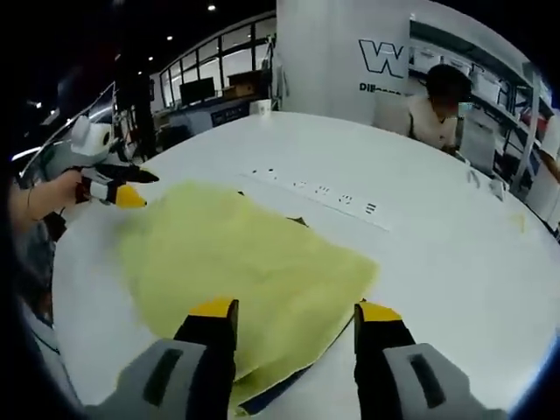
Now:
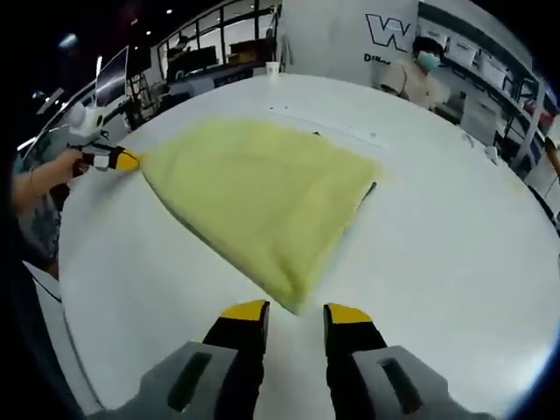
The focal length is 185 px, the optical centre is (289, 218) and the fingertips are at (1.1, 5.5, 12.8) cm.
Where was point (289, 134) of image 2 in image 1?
[269, 220]
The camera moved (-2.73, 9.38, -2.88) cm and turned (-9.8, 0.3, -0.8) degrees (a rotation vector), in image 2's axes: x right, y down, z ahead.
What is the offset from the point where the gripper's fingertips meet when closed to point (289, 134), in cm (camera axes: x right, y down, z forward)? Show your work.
Match in image 1: (269, 220)
Lens distortion: too large to triangulate
Depth by eye: about 27.3 cm
Right of the camera: about 0.0 cm
Down from the camera: about -13.4 cm
From the fingertips = (right, down, depth) - fingertips = (0.0, -13.4, 27.3) - (1.1, 5.5, 12.8) = (-1.1, -18.9, 14.5) cm
Between the fingers? no
